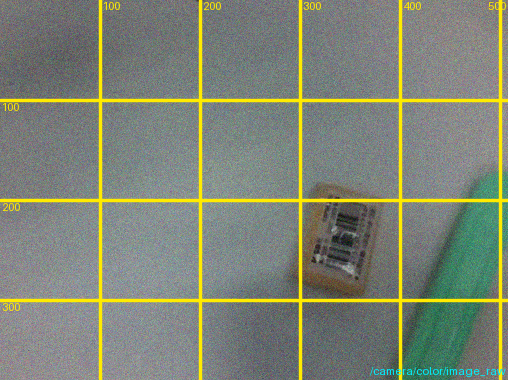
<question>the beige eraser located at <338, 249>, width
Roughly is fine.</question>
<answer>2 centimeters</answer>
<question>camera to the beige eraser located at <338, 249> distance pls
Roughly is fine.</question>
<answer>19 centimeters</answer>
